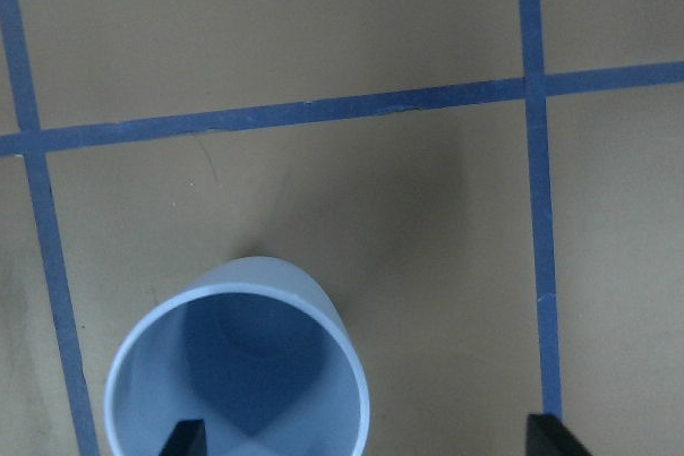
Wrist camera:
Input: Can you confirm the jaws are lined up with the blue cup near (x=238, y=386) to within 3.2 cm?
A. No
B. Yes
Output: A
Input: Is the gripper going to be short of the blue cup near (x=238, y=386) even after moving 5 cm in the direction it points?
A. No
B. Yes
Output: B
